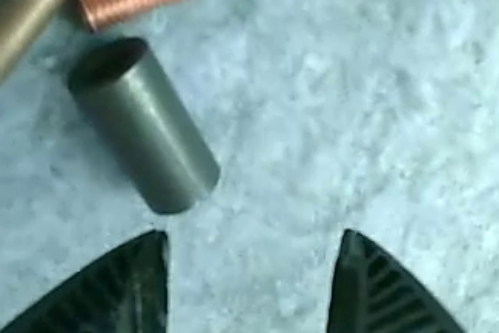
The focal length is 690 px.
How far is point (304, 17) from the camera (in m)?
0.155
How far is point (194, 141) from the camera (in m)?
0.141
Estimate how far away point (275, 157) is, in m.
0.164
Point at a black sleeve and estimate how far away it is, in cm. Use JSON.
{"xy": [143, 125], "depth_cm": 13.3}
